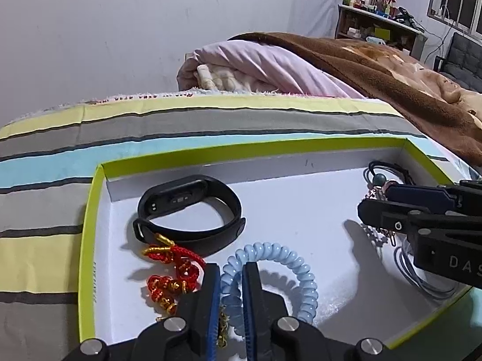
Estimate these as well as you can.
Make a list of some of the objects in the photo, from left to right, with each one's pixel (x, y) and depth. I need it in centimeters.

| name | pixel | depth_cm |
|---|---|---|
| black fitness band | [166, 198] | 16.9 |
| small red beaded ornament | [188, 266] | 13.9 |
| light blue coil hair tie | [231, 277] | 12.9 |

